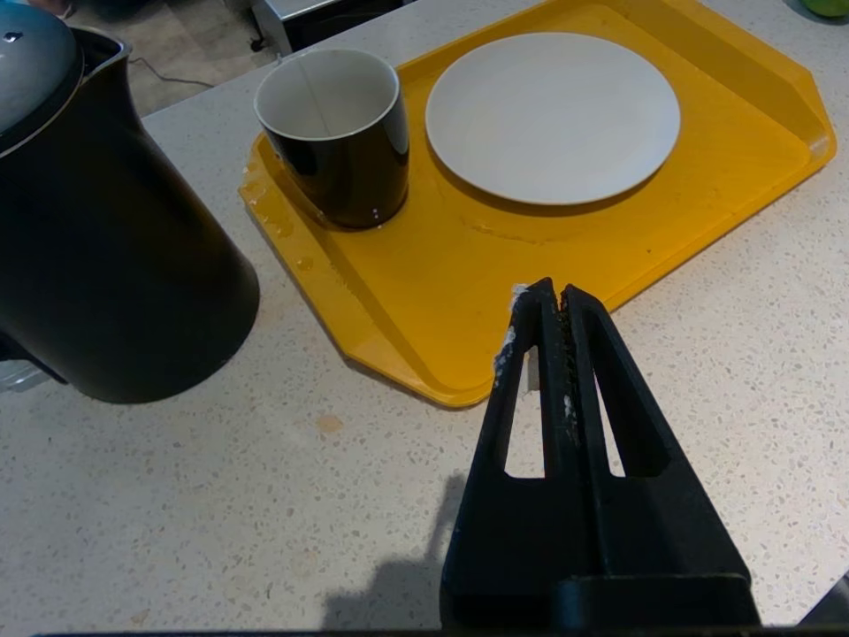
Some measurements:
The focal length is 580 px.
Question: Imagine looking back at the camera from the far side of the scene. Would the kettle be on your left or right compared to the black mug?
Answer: right

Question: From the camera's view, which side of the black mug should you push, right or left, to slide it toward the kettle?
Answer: right

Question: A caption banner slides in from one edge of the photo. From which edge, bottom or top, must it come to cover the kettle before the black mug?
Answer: bottom

